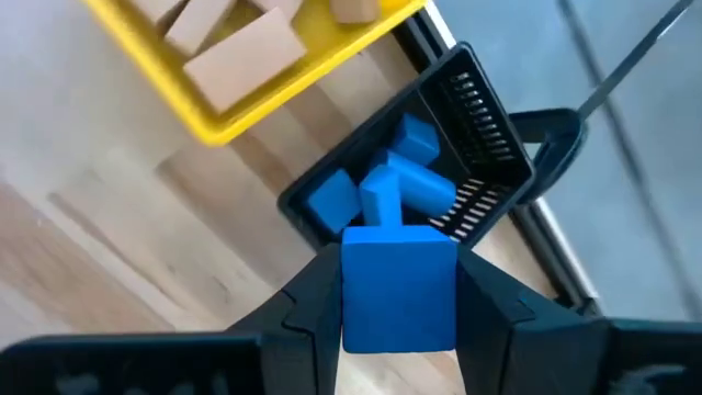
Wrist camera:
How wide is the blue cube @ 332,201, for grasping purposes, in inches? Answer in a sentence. Side to side, the width of the blue cube @ 332,201 is about 1.3 inches.
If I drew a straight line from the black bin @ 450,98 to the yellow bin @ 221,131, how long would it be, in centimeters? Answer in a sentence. In the real scene, the black bin @ 450,98 and the yellow bin @ 221,131 are separated by 16.5 centimeters, point to point.
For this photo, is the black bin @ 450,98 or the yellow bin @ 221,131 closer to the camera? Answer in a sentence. In the depth comparison of the black bin @ 450,98 and the yellow bin @ 221,131, the closer one is the yellow bin.
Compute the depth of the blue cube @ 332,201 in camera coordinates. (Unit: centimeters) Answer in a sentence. Seen from the camera, the blue cube @ 332,201 lies at a depth of 21.9 centimeters.
